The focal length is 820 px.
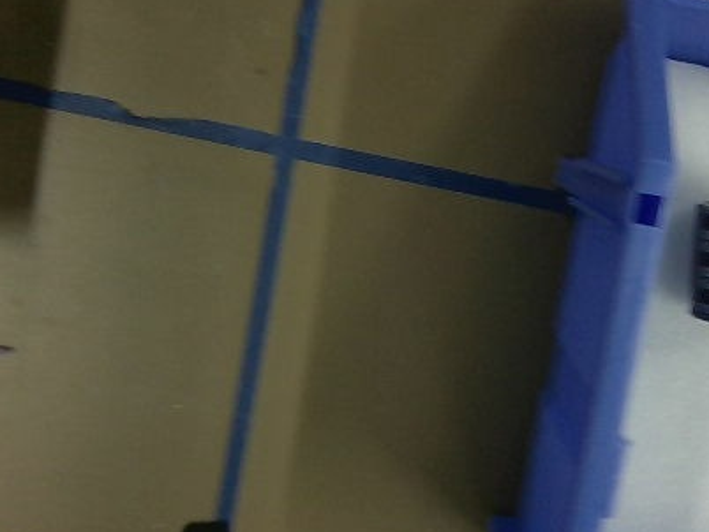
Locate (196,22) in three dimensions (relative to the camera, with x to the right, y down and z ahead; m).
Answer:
(-0.074, -0.115, 0.387)

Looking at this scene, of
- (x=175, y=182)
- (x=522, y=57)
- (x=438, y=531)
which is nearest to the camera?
(x=522, y=57)

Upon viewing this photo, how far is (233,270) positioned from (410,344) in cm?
9.6

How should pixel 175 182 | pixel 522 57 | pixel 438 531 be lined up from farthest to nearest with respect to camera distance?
pixel 438 531 > pixel 175 182 > pixel 522 57

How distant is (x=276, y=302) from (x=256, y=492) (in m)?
0.10

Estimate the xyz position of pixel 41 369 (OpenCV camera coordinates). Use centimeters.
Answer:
(-15.8, 5.2, 43.0)

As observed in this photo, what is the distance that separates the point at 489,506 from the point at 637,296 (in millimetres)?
199

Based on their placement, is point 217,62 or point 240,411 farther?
point 240,411

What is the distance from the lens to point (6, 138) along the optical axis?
40.4 centimetres

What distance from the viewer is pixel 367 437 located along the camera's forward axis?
0.43m

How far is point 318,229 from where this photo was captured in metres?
0.41

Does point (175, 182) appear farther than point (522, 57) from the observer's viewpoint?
Yes

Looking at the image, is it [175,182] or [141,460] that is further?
[141,460]

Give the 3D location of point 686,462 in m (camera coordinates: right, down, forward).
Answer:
(0.172, 0.102, 0.414)

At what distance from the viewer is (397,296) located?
0.41 metres

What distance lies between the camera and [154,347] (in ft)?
1.39

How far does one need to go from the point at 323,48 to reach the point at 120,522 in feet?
0.88

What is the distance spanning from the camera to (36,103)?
400mm

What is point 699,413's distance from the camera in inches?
16.07

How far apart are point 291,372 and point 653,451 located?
0.624 feet

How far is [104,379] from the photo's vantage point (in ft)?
1.41

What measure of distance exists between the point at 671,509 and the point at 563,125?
209 millimetres

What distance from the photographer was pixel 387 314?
16.23 inches
